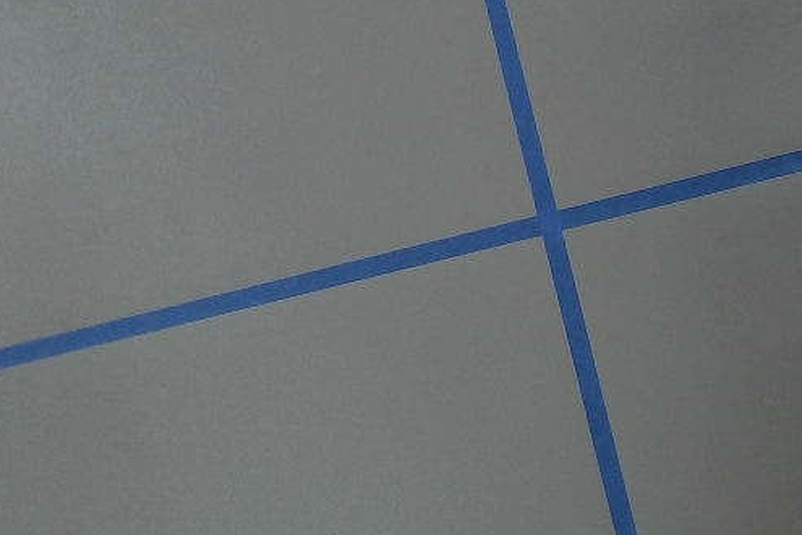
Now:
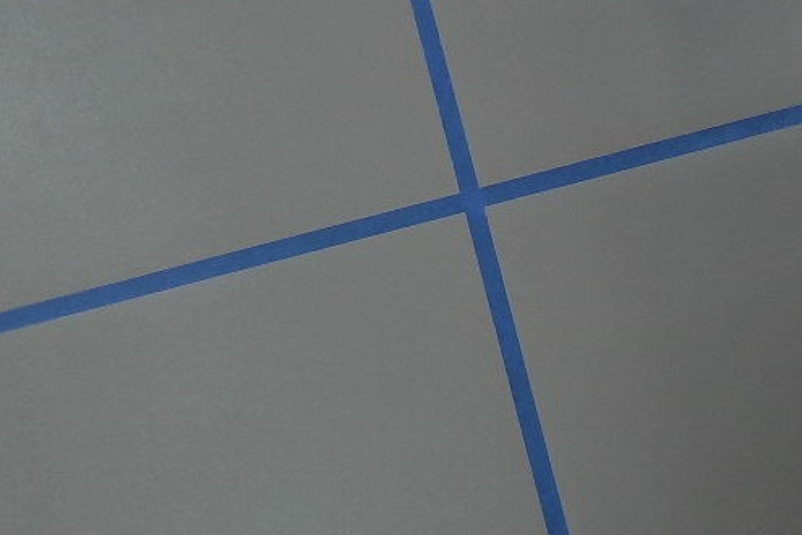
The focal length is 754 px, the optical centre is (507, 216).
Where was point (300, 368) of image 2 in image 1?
[373, 393]
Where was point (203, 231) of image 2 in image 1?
[276, 250]
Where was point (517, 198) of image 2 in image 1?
[597, 222]
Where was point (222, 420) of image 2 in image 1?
[295, 443]
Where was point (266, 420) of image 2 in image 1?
[339, 444]
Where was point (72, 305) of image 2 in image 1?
[147, 323]
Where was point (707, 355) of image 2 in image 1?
[796, 391]
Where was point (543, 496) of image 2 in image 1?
[620, 532]
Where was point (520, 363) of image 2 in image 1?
[598, 394]
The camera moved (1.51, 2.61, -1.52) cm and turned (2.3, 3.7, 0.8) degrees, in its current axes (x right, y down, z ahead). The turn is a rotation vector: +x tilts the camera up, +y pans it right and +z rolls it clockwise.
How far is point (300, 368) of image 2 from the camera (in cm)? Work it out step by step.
Same point in image 1: (373, 393)
Lens distortion: small
With the camera's turn undone = (373, 393) rotated by (-2.3, -3.7, -0.8) degrees = (323, 430)
Parallax in y = 430 − 368 = 62 px
Pixels from centre = 430 − 216 = 214 px
Depth = (focal length × move down − pixels from centre × move ahead) ÷ parallax = (754 × 2.61 − 214 × (-1.52)) ÷ 62 = (1967.94 − (-325.28)) ÷ 62 = 2293.22 ÷ 62 = 37.0 cm
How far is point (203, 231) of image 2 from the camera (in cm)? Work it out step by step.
Same point in image 1: (276, 250)
Lens distortion: small
With the camera's turn undone = (276, 250) rotated by (-2.3, -3.7, -0.8) degrees = (222, 285)
Parallax in y = 285 − 231 = 54 px
Pixels from centre = 285 − 216 = 69 px
Depth = (focal length × move down − pixels from centre × move ahead) ÷ parallax = (754 × 2.61 − 69 × (-1.52)) ÷ 54 = (1967.94 − (-104.88)) ÷ 54 = 2072.82 ÷ 54 = 38.4 cm
